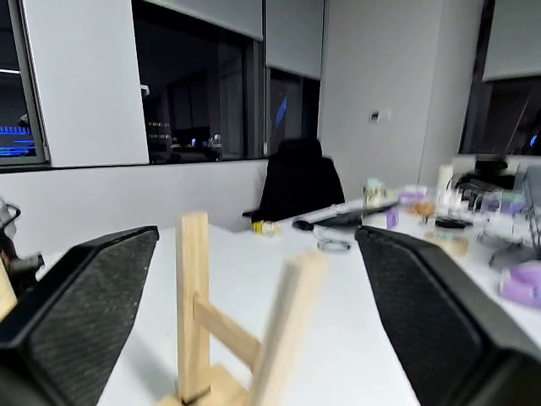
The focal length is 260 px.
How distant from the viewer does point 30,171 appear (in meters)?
1.157

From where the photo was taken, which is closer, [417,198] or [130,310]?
[130,310]

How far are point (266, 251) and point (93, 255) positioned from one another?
0.746m

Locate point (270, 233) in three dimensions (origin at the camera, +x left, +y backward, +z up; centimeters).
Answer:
(-2.7, -91.9, -5.5)

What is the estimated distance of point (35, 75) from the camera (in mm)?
1141

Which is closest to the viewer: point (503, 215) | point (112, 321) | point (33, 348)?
point (33, 348)

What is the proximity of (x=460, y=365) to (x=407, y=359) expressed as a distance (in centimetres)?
2.0

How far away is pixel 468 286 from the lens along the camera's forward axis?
0.189 ft

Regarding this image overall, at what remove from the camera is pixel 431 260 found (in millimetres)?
65

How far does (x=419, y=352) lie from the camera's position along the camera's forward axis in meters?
0.064

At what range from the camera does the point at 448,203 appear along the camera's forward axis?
4.217 ft

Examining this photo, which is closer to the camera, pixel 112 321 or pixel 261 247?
pixel 112 321

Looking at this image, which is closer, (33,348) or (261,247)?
(33,348)

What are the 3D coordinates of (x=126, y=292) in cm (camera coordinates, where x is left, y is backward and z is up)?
(4.2, -7.8, -2.2)

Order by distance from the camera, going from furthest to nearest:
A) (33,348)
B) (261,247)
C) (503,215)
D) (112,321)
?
(503,215) → (261,247) → (112,321) → (33,348)

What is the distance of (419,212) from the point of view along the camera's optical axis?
3.869 feet

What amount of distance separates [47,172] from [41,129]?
21.6 centimetres

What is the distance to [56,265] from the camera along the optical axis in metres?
0.065

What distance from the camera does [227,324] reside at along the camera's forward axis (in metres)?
0.260

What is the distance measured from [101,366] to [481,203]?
5.418 ft

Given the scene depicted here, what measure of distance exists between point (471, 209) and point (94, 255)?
1.616 m

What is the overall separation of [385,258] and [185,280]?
0.234 m

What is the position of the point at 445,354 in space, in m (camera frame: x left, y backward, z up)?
(-0.040, -0.056, -0.030)
